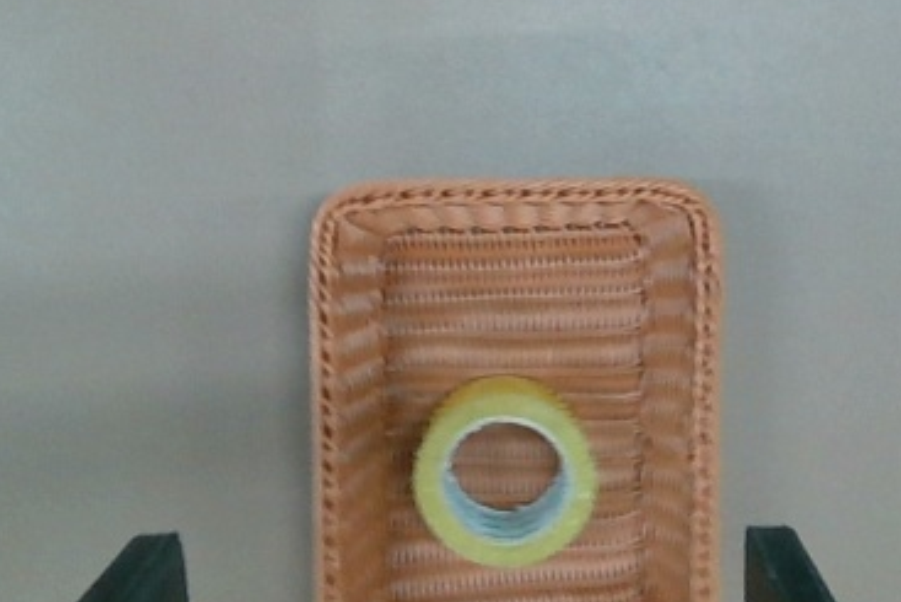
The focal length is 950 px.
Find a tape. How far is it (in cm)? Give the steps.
Location: (487, 534)
Edge pixels: (505, 377), (505, 566)
Size in pixels = 566 − 377 = 189 px
Real size ≈ 11.7 cm
Distance from the camera = focal length × real size / size in pixels = 950 × 11.7 / 189 = 58.8 cm
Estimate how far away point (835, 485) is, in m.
0.638
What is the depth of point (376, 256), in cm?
60.5
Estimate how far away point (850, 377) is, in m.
0.633
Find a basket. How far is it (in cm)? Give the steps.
Location: (568, 283)
Edge pixels: (317, 458), (715, 453)
Size in pixels = √((715 − 317)² + (458 − 453)²) = 398 px
Real size ≈ 24.0 cm
Distance from the camera = focal length × real size / size in pixels = 950 × 24.0 / 398 = 57.3 cm
